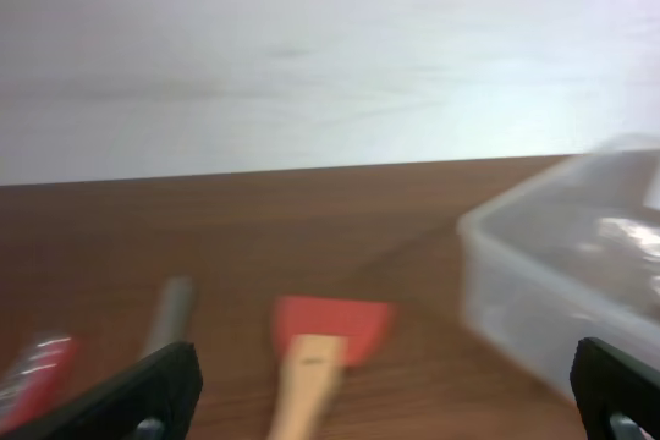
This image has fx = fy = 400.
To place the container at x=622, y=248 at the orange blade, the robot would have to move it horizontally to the left in the image.
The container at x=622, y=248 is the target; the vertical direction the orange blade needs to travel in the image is up.
